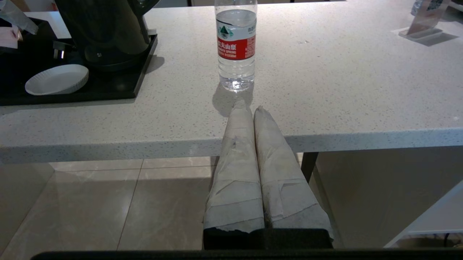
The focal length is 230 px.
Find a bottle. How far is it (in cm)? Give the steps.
Position in the image: (235, 11)
Edge pixels: (217, 45), (255, 45)
Size in pixels = 255 − 217 = 38 px
Physical size ≈ 5.5 cm
Distance = focal length × physical size / size in pixels = 230 × 5.5 / 38 = 33.3 cm
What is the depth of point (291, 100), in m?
0.359
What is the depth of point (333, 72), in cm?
41.5
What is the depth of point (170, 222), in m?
1.152
